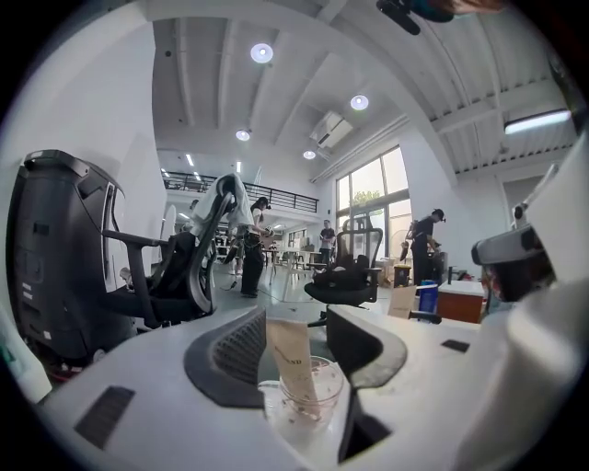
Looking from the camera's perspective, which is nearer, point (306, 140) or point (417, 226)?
point (417, 226)

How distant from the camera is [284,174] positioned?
5.953 meters

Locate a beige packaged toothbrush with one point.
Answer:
[290, 354]

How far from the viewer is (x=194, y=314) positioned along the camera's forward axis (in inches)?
20.83

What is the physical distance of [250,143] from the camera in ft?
16.832

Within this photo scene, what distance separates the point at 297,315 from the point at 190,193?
562.4 cm

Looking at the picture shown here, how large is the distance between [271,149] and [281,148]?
42.8 cm

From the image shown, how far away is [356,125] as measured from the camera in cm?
389.1

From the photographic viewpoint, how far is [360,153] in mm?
4280

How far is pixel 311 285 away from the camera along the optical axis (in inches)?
45.23

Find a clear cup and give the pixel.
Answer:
(313, 402)

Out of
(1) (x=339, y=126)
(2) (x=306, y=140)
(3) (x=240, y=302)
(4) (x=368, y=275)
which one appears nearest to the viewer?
(4) (x=368, y=275)

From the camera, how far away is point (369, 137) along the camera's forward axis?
11.774ft

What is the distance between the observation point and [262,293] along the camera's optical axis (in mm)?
2168

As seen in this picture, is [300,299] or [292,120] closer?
[300,299]

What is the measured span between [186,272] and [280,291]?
202.3 centimetres

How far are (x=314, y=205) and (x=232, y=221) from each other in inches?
227.33

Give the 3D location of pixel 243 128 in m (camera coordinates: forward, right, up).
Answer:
(4.729, -2.193, 4.508)

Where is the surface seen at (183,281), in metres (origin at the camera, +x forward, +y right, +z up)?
(0.560, -0.558, -0.230)
